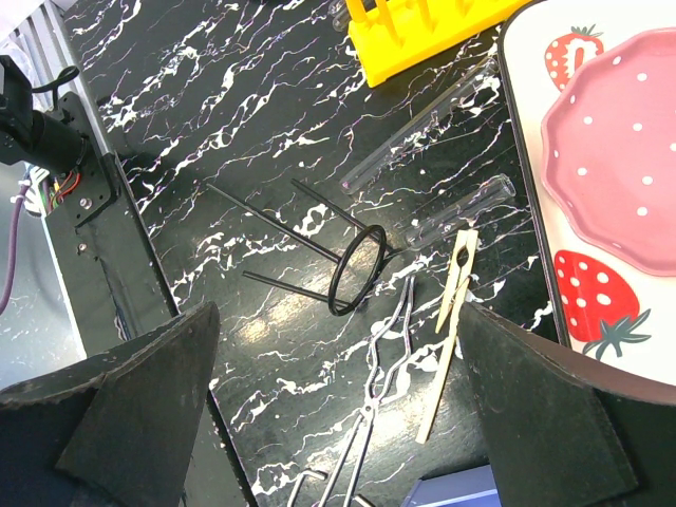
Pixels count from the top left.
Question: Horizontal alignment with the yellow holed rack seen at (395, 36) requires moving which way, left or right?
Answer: right

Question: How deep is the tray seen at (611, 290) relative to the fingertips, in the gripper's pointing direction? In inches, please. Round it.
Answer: 4 inches

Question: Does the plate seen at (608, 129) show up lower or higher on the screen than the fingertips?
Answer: higher

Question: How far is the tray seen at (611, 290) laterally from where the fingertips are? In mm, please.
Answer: 206 millimetres right

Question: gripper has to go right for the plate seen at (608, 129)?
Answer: yes

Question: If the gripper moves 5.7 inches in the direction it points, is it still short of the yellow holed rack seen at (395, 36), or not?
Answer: yes

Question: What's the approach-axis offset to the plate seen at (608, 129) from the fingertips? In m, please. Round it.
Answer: 0.21 metres

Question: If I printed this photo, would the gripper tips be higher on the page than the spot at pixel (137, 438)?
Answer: yes

